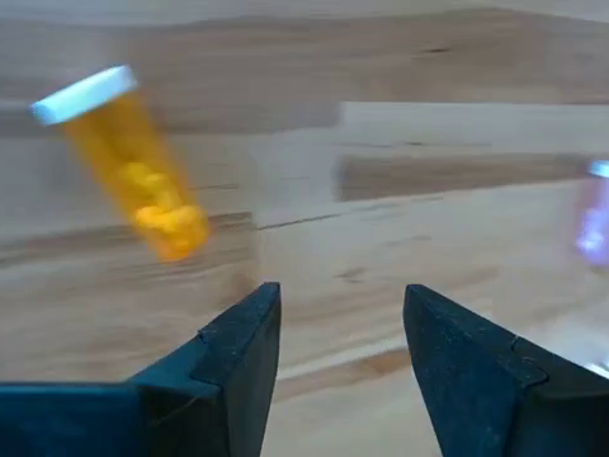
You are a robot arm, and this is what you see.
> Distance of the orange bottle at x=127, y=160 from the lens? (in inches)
Roughly 5.6 inches.
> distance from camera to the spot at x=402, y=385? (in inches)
Roughly 9.6 inches.
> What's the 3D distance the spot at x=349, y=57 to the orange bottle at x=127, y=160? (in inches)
Roughly 3.9 inches.
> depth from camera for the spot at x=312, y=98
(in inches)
Roughly 6.8 inches.
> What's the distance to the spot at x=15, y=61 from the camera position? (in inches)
Roughly 5.2 inches.
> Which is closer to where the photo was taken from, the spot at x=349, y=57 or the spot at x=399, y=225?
The spot at x=349, y=57.
